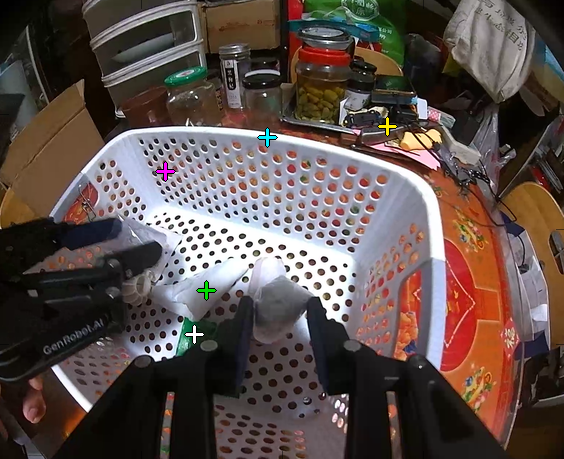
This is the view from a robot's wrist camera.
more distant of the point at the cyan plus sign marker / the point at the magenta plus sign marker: the point at the magenta plus sign marker
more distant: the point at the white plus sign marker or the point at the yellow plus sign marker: the point at the yellow plus sign marker
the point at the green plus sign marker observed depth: 0.183 m
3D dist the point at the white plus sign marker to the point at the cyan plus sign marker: 0.178 m
